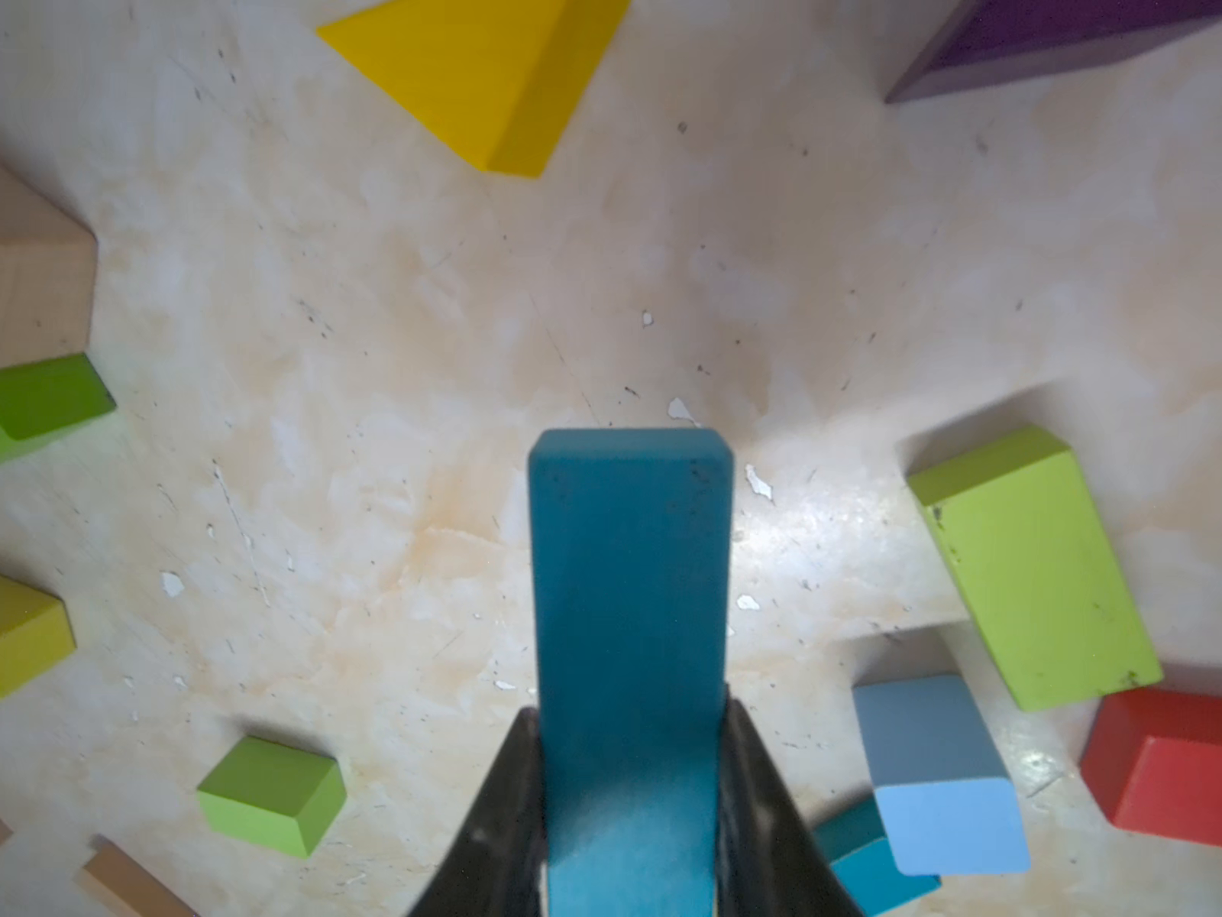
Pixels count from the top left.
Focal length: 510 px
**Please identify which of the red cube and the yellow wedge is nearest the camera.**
The yellow wedge.

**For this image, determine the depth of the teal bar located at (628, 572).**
7.7 cm.

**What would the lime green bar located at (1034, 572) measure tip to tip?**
6.3 cm.

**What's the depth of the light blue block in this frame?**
12.5 cm.

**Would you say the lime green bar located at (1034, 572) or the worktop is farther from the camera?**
The worktop.

